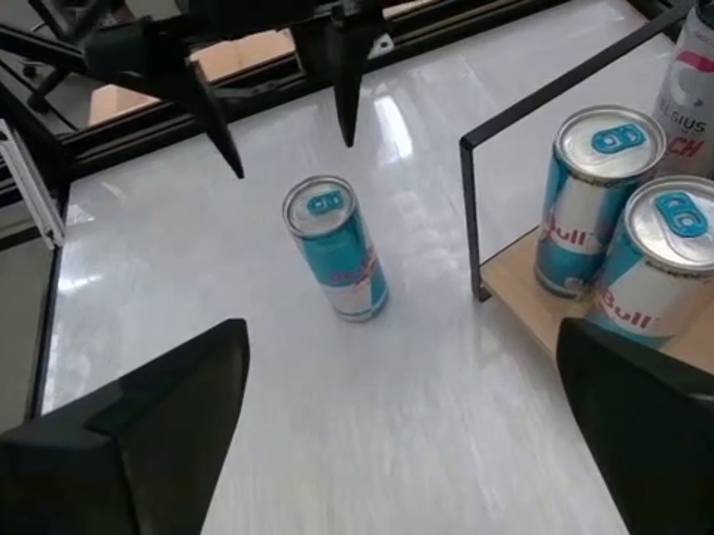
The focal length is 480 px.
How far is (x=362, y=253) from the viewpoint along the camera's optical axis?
34.5 cm

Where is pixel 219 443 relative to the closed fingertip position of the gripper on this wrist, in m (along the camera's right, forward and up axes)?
(-0.036, -0.020, -0.014)

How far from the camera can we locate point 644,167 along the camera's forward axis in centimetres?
23.2

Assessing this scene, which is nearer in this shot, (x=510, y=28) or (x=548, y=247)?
(x=548, y=247)

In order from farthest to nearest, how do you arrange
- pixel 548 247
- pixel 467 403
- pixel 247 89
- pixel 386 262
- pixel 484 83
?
pixel 247 89 → pixel 484 83 → pixel 386 262 → pixel 467 403 → pixel 548 247

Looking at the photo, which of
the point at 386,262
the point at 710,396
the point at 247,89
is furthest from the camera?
the point at 247,89

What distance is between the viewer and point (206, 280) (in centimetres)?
48.8

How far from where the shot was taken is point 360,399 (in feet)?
1.270

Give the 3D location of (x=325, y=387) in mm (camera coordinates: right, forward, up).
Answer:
(-26, 399, -99)

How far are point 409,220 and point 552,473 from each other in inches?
9.72

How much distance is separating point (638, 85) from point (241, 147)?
1.444ft

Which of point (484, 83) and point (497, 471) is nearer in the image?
point (497, 471)

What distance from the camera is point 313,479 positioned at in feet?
1.190

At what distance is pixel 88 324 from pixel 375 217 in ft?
1.029

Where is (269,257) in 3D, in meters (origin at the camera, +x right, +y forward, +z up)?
(-0.087, 0.484, 0.010)

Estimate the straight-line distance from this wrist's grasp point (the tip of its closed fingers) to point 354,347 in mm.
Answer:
307

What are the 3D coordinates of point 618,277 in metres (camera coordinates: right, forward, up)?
(0.131, 0.241, -0.005)

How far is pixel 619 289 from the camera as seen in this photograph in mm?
244

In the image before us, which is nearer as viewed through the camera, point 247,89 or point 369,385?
point 369,385

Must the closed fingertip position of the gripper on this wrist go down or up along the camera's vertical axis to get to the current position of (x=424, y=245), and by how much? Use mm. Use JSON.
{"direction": "up", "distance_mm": 38}

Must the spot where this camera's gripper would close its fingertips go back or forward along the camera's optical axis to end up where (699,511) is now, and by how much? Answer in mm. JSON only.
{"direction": "back", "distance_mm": 40}

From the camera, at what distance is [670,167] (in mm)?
313

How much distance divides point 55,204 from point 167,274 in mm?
213

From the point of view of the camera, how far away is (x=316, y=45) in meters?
0.570

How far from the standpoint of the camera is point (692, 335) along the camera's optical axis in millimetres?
312

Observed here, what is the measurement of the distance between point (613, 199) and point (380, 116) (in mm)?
354

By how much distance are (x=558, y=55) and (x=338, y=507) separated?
0.515m
